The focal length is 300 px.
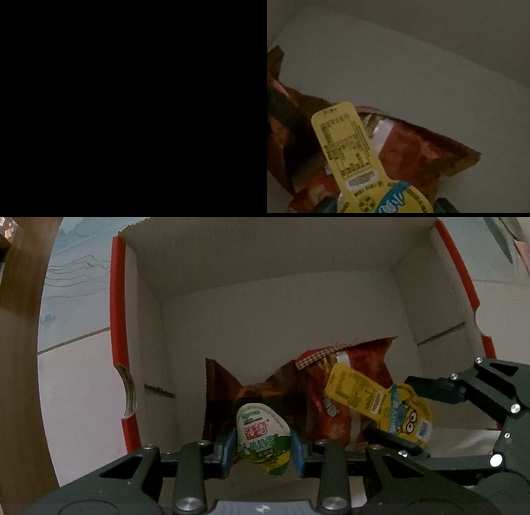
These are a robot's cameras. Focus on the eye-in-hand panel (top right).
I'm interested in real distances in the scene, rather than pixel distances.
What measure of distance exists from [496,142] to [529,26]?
0.092 m

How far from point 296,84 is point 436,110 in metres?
0.119

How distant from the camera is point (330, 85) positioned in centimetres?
24.9

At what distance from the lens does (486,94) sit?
9.57 inches

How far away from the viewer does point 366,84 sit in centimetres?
24.9

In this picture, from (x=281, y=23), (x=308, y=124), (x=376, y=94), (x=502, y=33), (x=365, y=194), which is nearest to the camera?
(x=365, y=194)

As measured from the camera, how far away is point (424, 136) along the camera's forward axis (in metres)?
0.191

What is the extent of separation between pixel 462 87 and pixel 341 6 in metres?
0.136

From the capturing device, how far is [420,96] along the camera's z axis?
0.798ft

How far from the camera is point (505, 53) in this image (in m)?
0.230

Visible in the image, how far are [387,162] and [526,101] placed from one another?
5.22 inches

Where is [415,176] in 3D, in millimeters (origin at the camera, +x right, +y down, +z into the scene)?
(11, 43, 183)

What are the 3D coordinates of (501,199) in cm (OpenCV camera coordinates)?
(7.6, 6.7, 20.6)

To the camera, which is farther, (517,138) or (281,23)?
(281,23)

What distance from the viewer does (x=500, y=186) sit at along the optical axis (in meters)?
0.211

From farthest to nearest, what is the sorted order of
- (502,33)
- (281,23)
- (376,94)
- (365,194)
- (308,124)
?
(281,23)
(376,94)
(502,33)
(308,124)
(365,194)

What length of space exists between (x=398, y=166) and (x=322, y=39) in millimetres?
149

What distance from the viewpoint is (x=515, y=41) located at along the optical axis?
215 millimetres

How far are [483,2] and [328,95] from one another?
14.1 cm

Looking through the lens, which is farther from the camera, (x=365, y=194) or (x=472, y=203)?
(x=472, y=203)

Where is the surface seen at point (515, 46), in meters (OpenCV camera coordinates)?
(0.089, -0.047, 0.219)

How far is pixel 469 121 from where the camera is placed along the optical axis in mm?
233

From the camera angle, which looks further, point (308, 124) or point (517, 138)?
point (517, 138)
